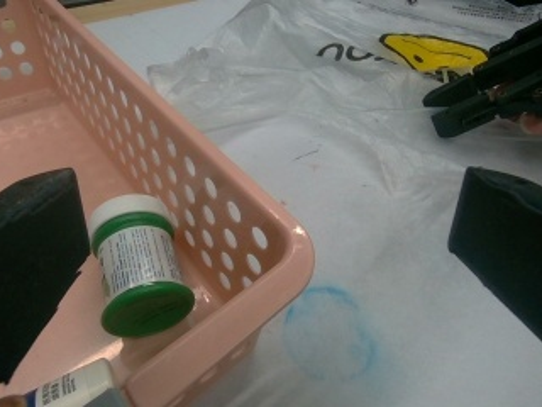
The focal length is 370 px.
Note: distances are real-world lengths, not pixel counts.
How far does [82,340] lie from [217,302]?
0.06 m

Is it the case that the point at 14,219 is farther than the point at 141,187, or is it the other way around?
the point at 141,187

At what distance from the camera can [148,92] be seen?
0.16 meters

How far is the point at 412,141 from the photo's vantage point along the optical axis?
0.977 feet

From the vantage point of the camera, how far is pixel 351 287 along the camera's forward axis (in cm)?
20.2

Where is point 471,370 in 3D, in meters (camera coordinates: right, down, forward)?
(0.096, 0.080, 0.180)

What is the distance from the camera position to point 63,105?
0.27 meters

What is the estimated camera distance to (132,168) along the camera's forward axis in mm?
211

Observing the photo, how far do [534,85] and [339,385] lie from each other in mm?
240

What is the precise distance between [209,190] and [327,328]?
0.09 metres

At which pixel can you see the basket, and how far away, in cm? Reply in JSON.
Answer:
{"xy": [231, 195], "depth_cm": 13.4}

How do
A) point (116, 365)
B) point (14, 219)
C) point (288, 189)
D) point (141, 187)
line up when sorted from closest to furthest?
point (14, 219) → point (116, 365) → point (141, 187) → point (288, 189)

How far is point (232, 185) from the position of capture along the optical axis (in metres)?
0.13

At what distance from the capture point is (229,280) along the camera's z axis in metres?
0.16

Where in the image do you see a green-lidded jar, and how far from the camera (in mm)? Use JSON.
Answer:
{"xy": [136, 262], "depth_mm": 152}

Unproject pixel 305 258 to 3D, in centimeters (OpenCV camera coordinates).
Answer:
(1.0, 1.6, 11.0)

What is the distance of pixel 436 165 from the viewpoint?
0.28 m

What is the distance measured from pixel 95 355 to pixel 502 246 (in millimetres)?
161

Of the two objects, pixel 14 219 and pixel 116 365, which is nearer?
pixel 14 219
